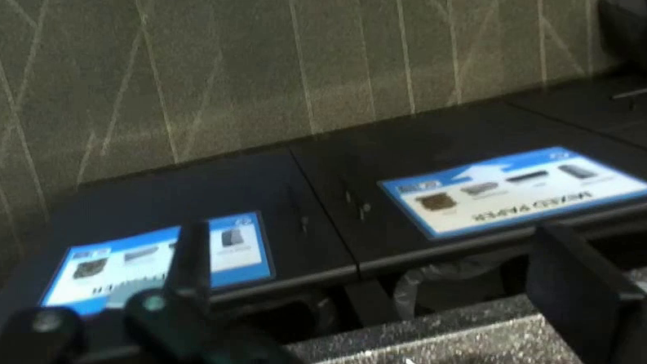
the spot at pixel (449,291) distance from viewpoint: 71.8 cm
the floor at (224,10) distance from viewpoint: 120.5 cm
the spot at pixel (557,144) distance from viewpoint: 96.3 cm
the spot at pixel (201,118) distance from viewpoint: 126.9 cm
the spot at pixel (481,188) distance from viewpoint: 83.6 cm
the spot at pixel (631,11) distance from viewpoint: 125.1 cm
